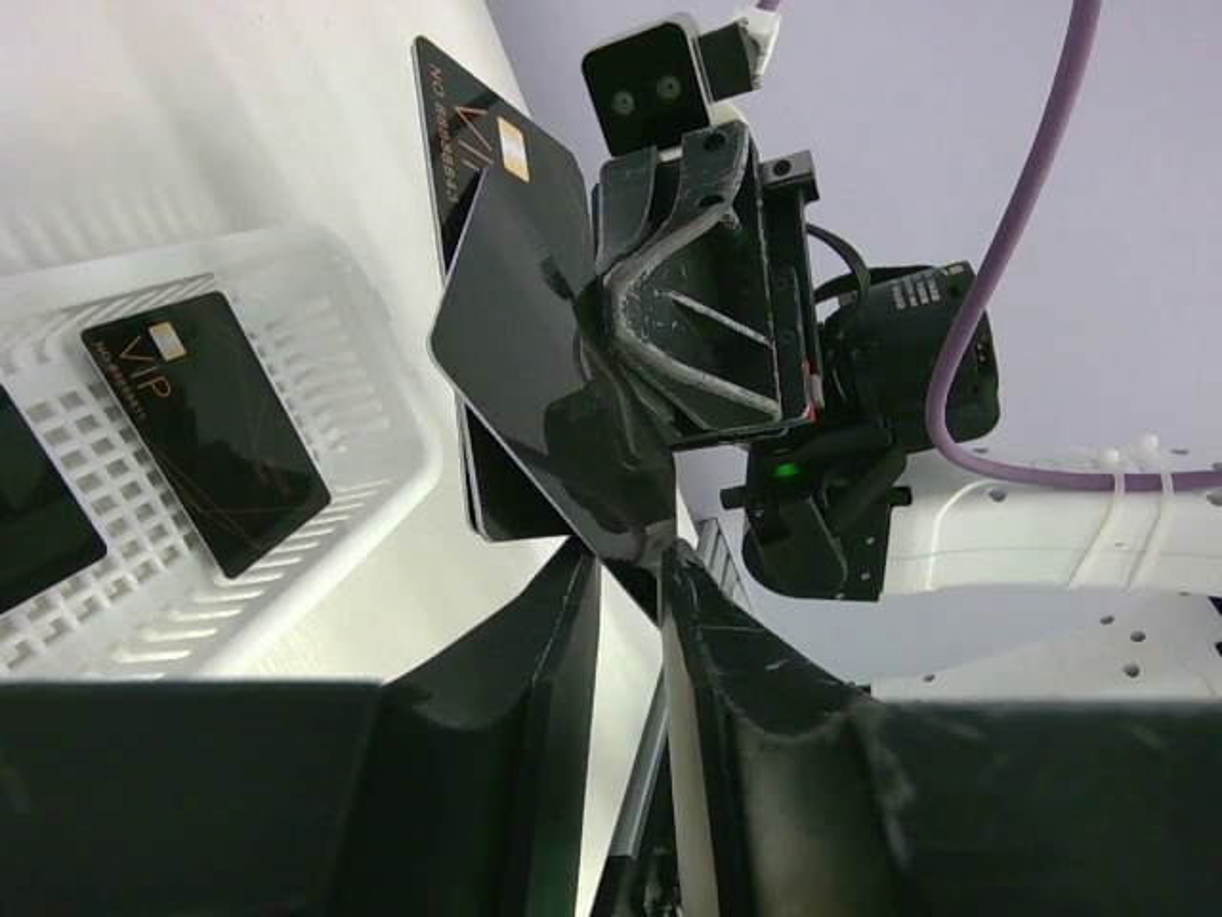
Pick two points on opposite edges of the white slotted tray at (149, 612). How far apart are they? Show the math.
Physical size ≈ 12.6 cm
Edges: (48, 452), (438, 452)
Size in the image = 438 − 48 = 390 px
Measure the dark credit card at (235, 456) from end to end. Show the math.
Physical size ≈ 8.5 cm
Edges: (149, 312), (285, 538)
Size in the image = √((285 − 149)² + (538 − 312)²) = 264 px
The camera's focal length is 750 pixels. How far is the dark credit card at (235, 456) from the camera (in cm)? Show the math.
Depth = focal length × physical size / size in the image = 750 × 8.5 / 264 = 24.1 cm
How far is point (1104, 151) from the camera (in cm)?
54.0
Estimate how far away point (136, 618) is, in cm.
21.2
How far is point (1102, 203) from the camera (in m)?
0.556
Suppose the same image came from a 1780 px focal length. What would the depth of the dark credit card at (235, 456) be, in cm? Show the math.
Depth = focal length × physical size / size in the image = 1780 × 8.5 / 264 = 57.3 cm
